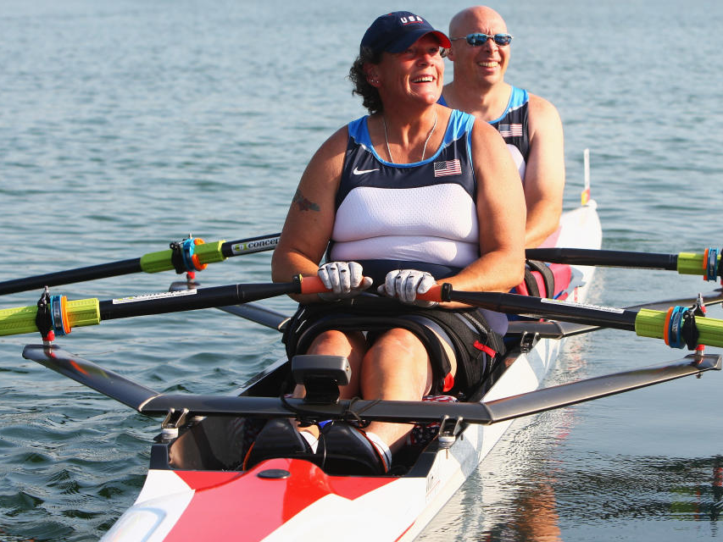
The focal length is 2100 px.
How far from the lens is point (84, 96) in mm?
35476

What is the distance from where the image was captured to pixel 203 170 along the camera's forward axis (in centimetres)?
2470

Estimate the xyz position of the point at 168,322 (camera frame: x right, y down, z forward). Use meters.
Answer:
(-1.31, 0.35, 14.17)

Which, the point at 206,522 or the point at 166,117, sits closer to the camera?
the point at 206,522

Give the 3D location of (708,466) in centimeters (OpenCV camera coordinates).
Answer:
(153, 86, 925)

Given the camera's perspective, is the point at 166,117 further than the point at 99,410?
Yes

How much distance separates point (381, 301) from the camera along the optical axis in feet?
25.7

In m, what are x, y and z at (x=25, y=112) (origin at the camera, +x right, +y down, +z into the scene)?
(-5.06, -2.39, 31.59)

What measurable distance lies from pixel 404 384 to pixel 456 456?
1.40 ft

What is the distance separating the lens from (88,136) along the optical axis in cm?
2831

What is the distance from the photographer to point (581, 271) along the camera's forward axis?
13.8 meters

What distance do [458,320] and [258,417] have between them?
1.01m

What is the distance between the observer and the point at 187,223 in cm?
1978

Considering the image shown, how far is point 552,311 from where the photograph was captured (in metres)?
8.03

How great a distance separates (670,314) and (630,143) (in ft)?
71.6

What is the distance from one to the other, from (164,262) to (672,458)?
3.26 meters

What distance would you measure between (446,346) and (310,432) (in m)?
0.84

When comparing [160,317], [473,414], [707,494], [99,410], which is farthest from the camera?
[160,317]

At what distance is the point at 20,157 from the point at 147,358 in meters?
13.2

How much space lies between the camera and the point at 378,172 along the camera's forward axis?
8.22 metres

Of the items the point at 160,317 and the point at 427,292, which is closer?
the point at 427,292

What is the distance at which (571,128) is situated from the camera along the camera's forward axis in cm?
3146

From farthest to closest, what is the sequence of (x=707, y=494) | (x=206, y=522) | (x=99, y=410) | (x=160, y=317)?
(x=160, y=317)
(x=99, y=410)
(x=707, y=494)
(x=206, y=522)
